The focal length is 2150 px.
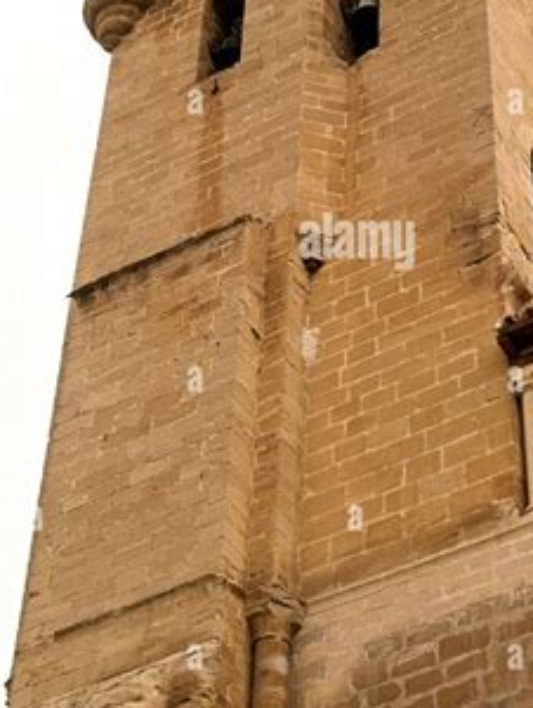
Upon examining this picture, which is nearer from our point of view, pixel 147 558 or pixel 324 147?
pixel 147 558

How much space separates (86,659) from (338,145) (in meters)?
7.13

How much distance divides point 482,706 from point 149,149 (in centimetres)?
1006

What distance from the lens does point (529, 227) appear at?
872 inches

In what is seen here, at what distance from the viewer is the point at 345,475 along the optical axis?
793 inches

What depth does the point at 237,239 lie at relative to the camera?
2223 cm

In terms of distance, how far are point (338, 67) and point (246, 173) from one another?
6.71ft

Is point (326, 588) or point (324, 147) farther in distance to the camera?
point (324, 147)

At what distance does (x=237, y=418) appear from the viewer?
2045cm

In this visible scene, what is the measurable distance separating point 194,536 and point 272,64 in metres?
7.40

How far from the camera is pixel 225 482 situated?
1986 centimetres

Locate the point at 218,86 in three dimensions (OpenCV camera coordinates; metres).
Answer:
(-0.57, -3.15, 25.31)

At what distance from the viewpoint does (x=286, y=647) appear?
1865 cm

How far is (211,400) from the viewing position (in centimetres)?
2075

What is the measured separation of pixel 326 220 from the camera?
22.6 m

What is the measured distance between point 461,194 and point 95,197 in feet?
16.7

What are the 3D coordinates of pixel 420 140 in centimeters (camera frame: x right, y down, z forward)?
(165, -229, 2297)

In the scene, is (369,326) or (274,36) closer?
(369,326)

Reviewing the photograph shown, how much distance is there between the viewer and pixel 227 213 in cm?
2321

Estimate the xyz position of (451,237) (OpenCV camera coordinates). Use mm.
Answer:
(1863, -1175, 21619)

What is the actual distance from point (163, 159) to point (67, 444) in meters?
4.57
